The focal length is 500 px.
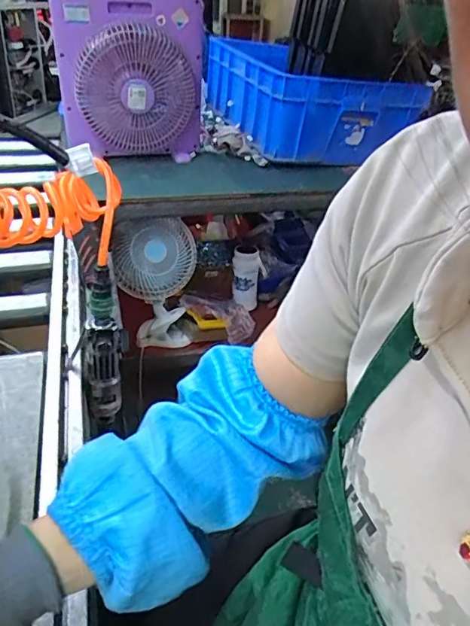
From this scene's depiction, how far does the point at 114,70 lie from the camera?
3.469 ft

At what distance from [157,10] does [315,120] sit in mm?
408

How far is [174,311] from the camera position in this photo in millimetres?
1244

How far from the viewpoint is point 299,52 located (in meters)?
1.158

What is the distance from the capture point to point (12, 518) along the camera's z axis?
1.437 feet

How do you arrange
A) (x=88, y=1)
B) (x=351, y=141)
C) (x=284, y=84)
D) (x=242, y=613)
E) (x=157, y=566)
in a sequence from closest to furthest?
1. (x=157, y=566)
2. (x=242, y=613)
3. (x=88, y=1)
4. (x=284, y=84)
5. (x=351, y=141)

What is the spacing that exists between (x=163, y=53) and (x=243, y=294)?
2.003 ft

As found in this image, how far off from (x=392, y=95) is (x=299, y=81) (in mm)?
247

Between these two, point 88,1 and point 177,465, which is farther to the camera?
point 88,1

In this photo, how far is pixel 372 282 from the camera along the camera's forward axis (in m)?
0.266

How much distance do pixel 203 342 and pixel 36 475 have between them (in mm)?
798

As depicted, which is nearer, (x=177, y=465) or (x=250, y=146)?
(x=177, y=465)

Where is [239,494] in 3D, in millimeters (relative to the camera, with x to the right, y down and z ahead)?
(3, 131, 362)

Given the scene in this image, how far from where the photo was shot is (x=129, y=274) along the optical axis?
1.153m

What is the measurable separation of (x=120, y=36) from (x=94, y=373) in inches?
29.73

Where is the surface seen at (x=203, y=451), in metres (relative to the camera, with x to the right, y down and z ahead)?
(-0.022, 0.098, 0.354)

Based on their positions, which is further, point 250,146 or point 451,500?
point 250,146

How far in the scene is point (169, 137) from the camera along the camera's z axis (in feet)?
3.857

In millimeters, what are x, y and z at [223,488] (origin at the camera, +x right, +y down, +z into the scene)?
(-8, 125, 358)

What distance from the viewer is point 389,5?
1.051 meters

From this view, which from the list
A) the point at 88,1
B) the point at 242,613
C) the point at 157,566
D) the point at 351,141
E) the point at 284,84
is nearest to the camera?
the point at 157,566

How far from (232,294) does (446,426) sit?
1.229m

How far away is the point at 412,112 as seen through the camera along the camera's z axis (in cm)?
121.6
